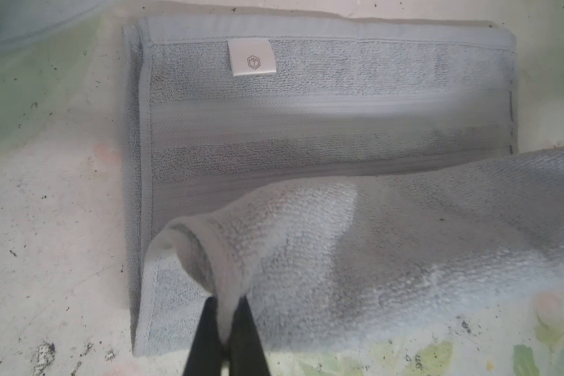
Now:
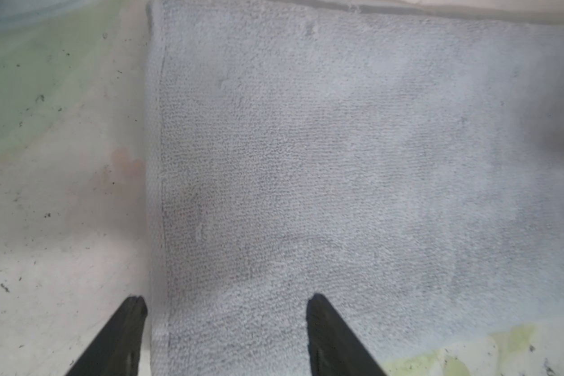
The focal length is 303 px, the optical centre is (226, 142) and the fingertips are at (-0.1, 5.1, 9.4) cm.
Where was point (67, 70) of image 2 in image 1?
[55, 81]
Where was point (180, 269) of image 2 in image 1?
[156, 238]
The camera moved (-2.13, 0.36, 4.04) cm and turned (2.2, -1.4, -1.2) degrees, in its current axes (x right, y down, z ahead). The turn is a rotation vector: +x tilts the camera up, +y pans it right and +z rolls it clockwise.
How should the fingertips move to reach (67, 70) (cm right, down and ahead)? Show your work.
Same point in image 1: (55, 81)
Lens distortion: small, but non-square pixels can throw off triangulation
Depth ≈ 14.7 cm
Right of the camera ≈ -7.7 cm
Down from the camera ≈ -3.3 cm
Offset = (right, down, depth) - fingertips = (-7.7, -3.3, 14.7) - (-0.1, 5.1, 9.4) = (-7.6, -8.4, 5.3) cm
Would the fingertips close on that exact spot? no
